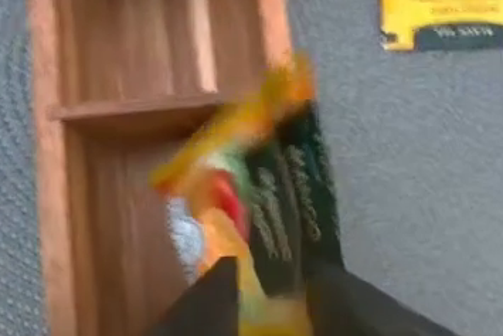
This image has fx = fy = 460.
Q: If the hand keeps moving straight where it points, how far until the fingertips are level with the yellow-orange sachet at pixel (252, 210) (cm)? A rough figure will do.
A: 2 centimeters in the pointing direction.
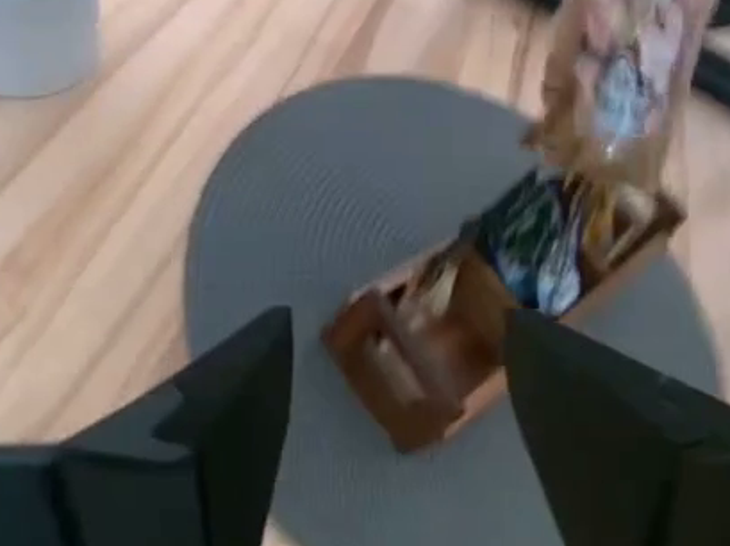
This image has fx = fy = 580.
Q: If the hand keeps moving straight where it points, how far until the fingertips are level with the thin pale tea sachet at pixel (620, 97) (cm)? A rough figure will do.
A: 14 centimeters in the pointing direction.
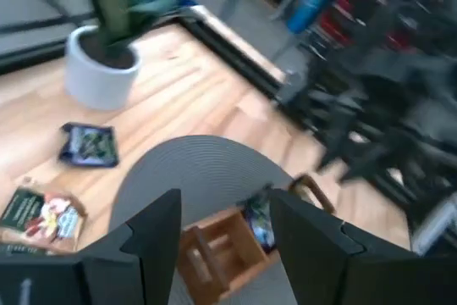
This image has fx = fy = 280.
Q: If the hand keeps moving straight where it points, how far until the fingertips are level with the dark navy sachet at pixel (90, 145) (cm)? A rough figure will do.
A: 24 centimeters in the pointing direction.
